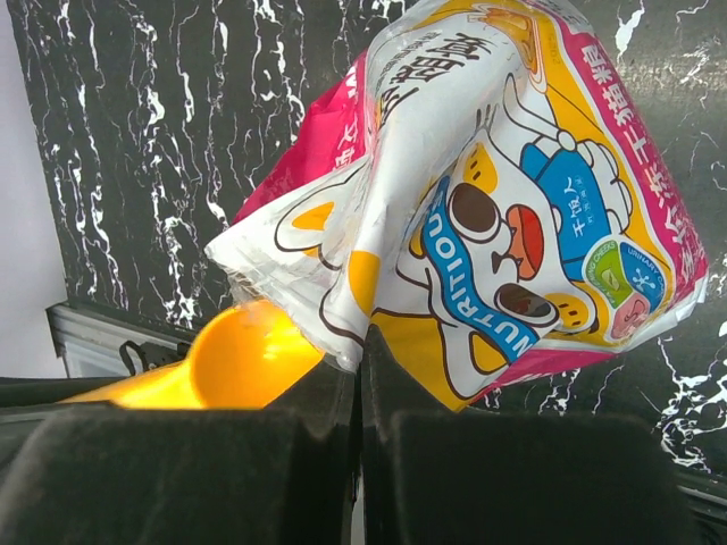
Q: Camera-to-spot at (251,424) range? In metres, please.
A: ~0.033 m
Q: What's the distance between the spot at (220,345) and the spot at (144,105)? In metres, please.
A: ~0.436 m
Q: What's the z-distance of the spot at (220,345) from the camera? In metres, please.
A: ~0.217 m
